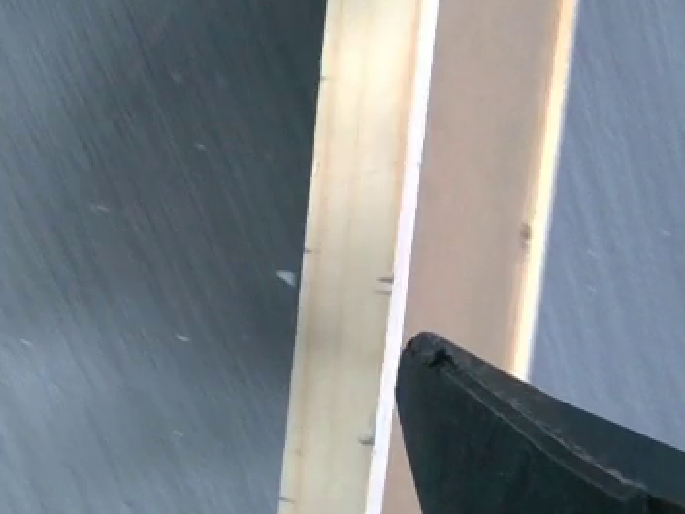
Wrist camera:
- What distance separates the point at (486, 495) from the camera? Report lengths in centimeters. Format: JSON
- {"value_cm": 11.3}
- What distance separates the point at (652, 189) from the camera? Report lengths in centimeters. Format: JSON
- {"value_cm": 55.3}
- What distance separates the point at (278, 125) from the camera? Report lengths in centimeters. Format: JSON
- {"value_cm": 42.2}
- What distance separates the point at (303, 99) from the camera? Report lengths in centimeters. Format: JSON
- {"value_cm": 42.7}
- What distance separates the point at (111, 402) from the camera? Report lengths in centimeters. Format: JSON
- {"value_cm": 40.2}
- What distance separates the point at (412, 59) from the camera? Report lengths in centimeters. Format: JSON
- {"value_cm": 17.4}
